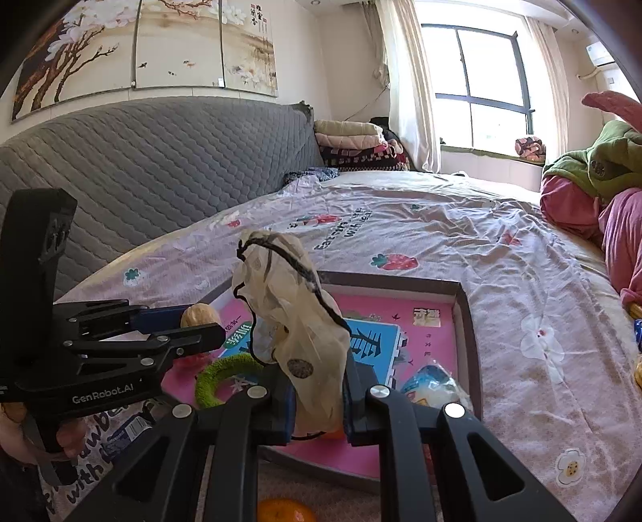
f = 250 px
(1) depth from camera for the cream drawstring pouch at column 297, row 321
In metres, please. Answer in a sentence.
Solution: The cream drawstring pouch at column 297, row 321 is at a depth of 0.078 m.
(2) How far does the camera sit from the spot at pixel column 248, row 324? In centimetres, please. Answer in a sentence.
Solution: Relative to the camera, the spot at pixel column 248, row 324 sits at a depth of 28.4 cm.
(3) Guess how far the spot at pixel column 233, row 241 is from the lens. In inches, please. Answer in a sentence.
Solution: In this image, the depth of the spot at pixel column 233, row 241 is roughly 20.5 in.
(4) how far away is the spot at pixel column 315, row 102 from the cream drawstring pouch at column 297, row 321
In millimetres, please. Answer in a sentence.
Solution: The distance of the cream drawstring pouch at column 297, row 321 from the spot at pixel column 315, row 102 is about 2598 mm.
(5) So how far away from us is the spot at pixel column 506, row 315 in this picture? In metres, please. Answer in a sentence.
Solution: Along the camera's viewing axis, the spot at pixel column 506, row 315 is 0.228 m out.
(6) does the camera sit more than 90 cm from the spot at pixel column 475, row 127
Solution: yep
